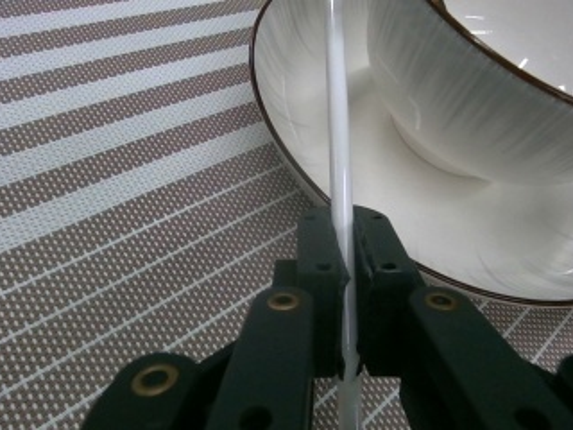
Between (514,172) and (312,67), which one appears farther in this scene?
(312,67)

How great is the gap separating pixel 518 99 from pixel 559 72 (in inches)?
3.71

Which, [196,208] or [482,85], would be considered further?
[196,208]

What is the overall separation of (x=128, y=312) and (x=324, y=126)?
0.10m

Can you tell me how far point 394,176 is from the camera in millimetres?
160

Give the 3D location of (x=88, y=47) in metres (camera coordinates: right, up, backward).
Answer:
(-0.083, 0.070, -0.165)

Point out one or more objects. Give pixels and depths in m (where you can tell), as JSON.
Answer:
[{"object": "thin white chopstick", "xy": [337, 108]}, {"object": "white plate", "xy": [461, 233], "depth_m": 0.151}, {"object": "white bowl", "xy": [504, 99], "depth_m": 0.099}]

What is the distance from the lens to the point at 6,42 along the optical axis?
15.7 centimetres

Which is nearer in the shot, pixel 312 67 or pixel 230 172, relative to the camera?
pixel 230 172

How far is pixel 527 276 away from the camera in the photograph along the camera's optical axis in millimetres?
137

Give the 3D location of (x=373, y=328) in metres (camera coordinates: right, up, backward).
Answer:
(0.018, -0.023, -0.078)

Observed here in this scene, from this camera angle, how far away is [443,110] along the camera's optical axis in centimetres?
11.4

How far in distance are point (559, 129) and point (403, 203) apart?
0.06 metres

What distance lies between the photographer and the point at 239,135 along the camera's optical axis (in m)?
0.16

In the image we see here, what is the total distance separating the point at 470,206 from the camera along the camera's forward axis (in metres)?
0.16

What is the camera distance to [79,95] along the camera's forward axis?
5.97 inches

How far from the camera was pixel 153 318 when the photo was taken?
117mm

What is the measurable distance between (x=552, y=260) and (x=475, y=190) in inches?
1.58
